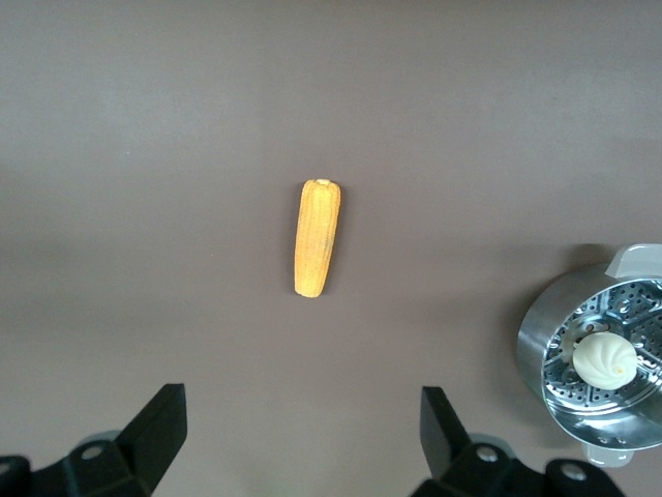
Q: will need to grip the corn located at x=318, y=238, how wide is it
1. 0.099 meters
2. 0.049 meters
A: 2.
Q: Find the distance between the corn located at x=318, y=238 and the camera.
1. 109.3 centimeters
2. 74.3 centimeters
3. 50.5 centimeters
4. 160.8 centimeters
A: 3.
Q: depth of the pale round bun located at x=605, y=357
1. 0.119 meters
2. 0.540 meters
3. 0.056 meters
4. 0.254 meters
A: 2.
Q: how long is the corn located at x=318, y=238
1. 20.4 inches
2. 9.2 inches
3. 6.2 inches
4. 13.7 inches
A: 3.
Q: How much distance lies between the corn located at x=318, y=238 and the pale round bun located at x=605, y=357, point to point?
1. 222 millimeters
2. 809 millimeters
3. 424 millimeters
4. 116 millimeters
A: 3.
